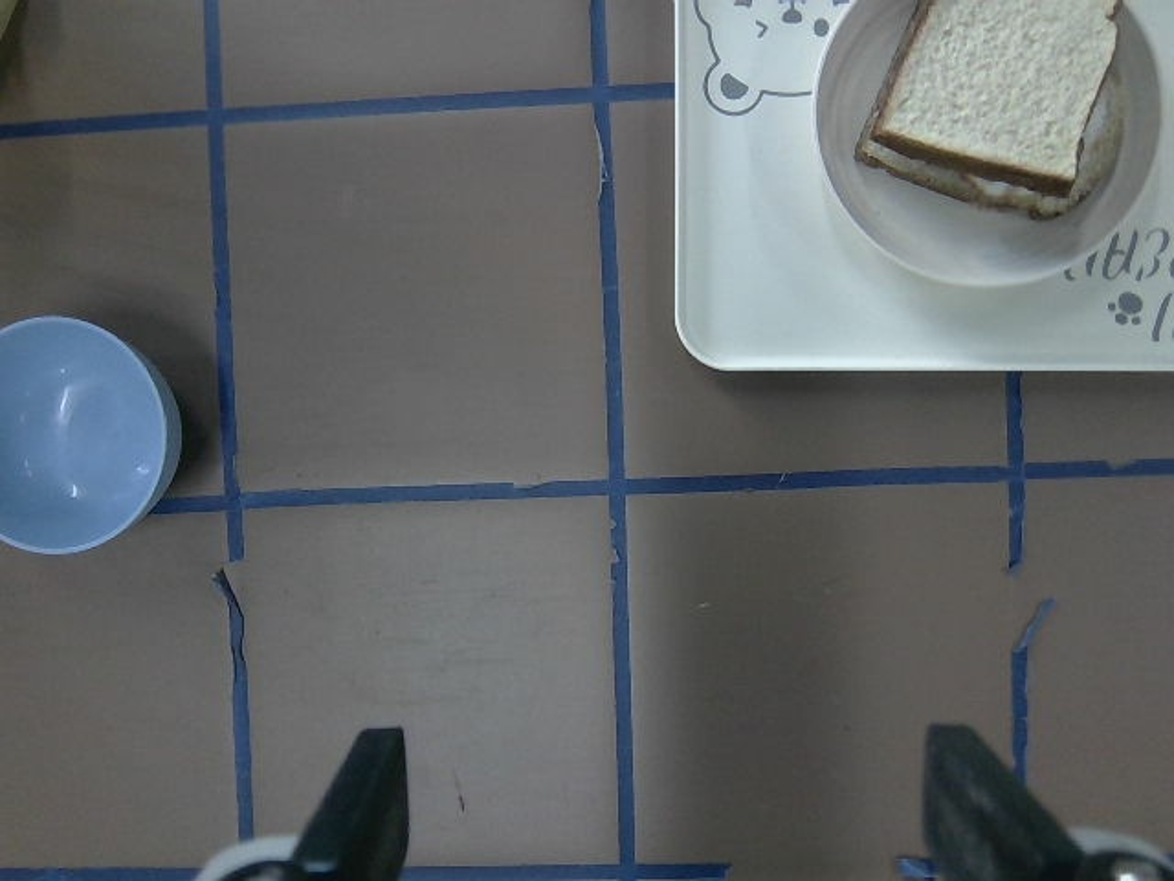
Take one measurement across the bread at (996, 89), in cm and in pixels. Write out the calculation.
Real span ~ 14.2 cm
Edge pixels: (890, 66), (1122, 118)
Span in pixels = sqrt((1122 - 890)**2 + (118 - 66)**2) = 238 px
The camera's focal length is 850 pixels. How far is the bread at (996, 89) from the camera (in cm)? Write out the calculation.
Distance = focal length * real span / span in pixels = 850 * 14.2 / 238 = 50.7 cm
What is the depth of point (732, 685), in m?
0.519
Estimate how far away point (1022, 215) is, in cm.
50.9
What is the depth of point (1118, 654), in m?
0.501
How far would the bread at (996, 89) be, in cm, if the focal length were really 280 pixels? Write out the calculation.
Distance = focal length * real span / span in pixels = 280 * 14.2 / 238 = 16.7 cm
